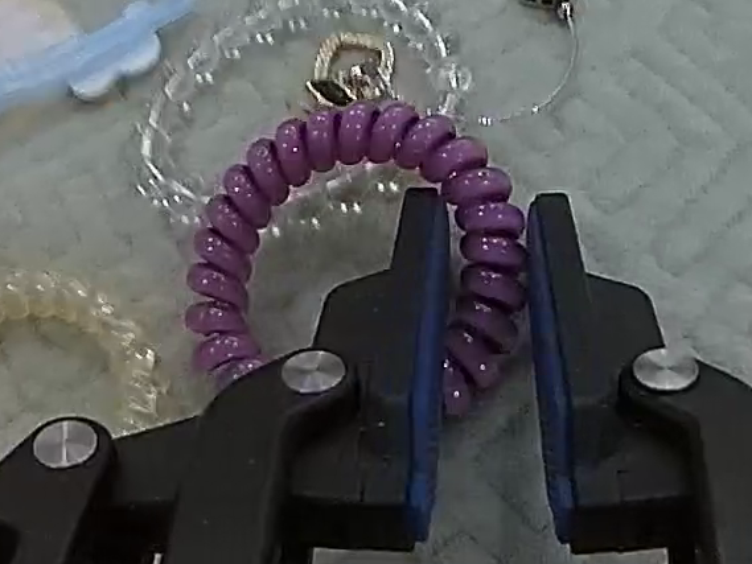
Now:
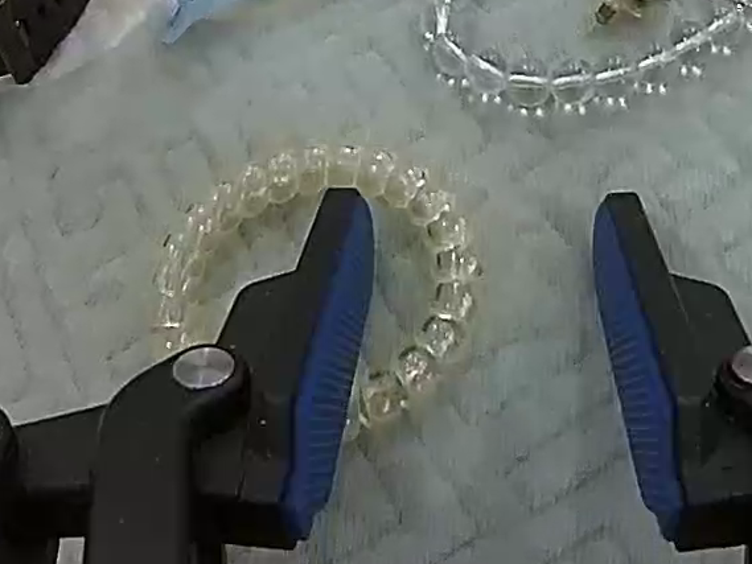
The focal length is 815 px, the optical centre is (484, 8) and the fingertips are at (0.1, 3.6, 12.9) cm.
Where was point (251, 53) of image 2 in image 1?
out of view
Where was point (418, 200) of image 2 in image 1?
[106, 327]
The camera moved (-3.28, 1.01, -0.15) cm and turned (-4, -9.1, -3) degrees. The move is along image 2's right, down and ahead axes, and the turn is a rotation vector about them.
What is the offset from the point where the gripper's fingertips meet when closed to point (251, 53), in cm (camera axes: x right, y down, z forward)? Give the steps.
Match in image 1: out of view, so can't triangulate
Estimated depth: about 15.2 cm
Right of the camera: about -4.5 cm
Down from the camera: about 0.9 cm
From the fingertips = (right, down, depth) - fingertips = (-4.5, 0.9, 15.2) - (0.1, 3.6, 12.9) = (-4.6, -2.7, 2.3) cm
If I closed now, would that point be between the fingertips? no
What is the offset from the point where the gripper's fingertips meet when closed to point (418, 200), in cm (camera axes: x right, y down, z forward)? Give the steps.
Match in image 1: (106, 327)
Lens distortion: too large to triangulate
Estimated depth: about 12.9 cm
Right of the camera = (x - centre x) * depth / focal length = (418 - 484) * 12.9 / 815 = -1.0 cm
Down from the camera = (y - centre y) * depth / focal length = (200 - 8) * 12.9 / 815 = 3.0 cm
From the fingertips = (right, down, depth) - fingertips = (-1.0, 3.0, 12.9) - (0.1, 3.6, 12.9) = (-1.1, -0.6, 0.0) cm
If I closed now, would that point be between the fingertips? yes
